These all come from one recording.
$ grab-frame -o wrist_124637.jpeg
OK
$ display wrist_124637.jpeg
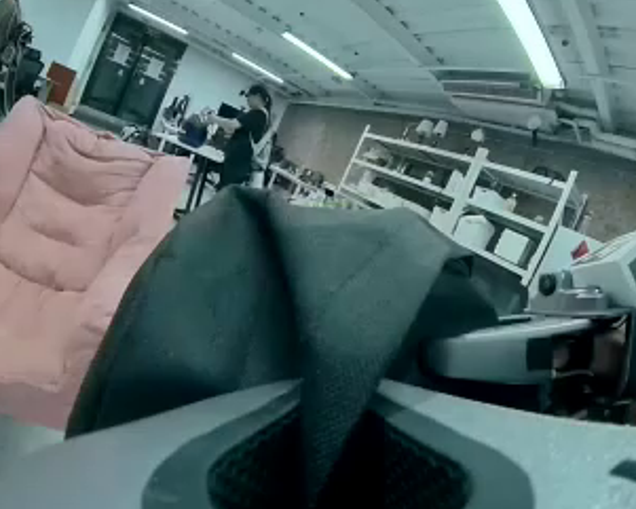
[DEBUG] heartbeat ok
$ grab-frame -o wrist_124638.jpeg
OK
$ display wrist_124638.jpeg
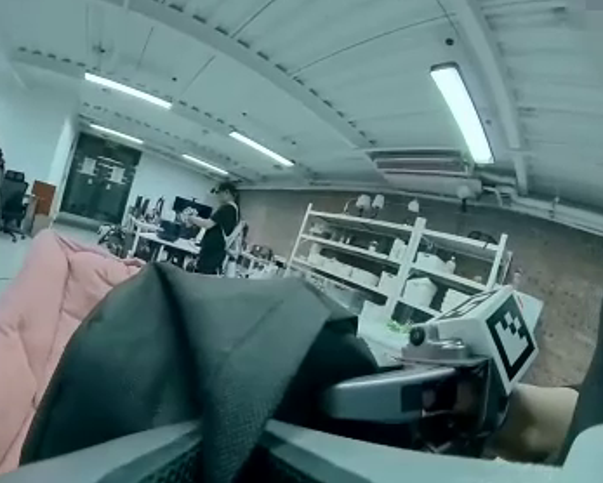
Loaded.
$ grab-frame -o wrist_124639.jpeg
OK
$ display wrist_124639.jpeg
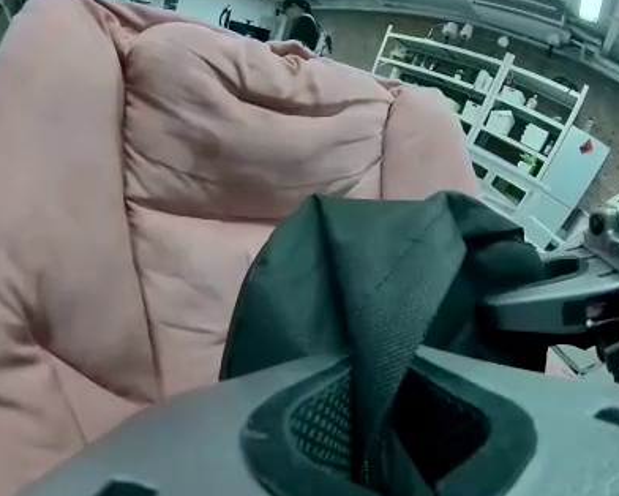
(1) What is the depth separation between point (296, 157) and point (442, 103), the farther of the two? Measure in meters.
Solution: 0.07 m.
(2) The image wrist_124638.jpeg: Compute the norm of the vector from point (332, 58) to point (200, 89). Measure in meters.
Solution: 2.04 m.
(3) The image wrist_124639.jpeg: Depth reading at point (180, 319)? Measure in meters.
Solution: 0.25 m.
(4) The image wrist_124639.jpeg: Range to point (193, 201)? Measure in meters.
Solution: 0.26 m.
